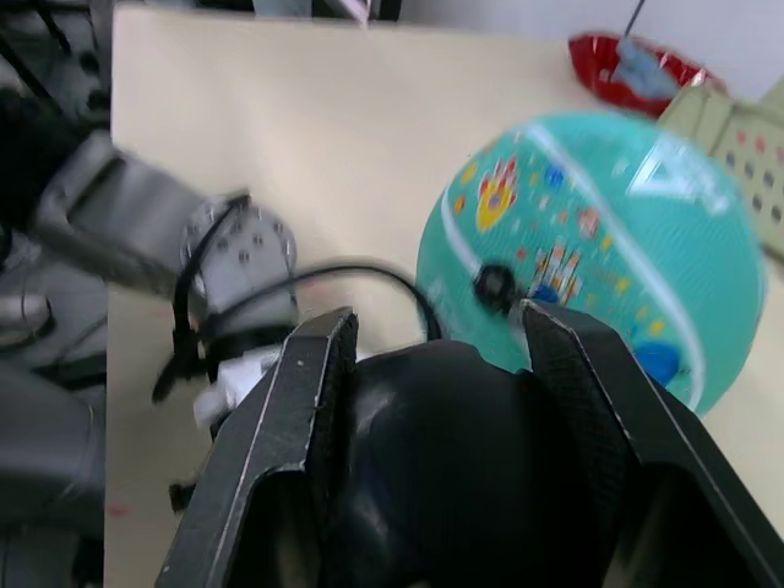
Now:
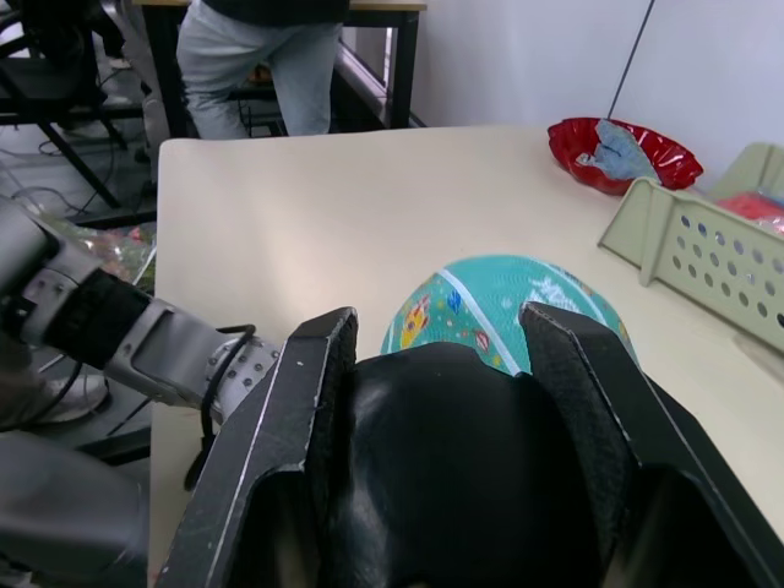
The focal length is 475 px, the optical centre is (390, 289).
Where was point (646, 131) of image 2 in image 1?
[666, 56]
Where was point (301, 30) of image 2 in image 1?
out of view
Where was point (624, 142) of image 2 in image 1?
[647, 63]
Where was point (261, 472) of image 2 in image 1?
on the gripper
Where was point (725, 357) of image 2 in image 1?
[768, 288]
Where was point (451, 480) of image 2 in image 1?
on the gripper
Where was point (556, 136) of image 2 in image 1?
[577, 48]
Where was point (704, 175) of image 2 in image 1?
hidden
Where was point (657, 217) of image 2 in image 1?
[707, 129]
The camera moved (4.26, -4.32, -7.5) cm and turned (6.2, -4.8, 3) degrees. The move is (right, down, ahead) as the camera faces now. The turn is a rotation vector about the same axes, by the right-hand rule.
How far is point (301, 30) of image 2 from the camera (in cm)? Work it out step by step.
In image 1: out of view, so can't triangulate
Depth ≈ 121.2 cm
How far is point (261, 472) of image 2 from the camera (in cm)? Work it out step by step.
In image 1: it moves with the camera, so can't triangulate
Depth ≈ 5.8 cm
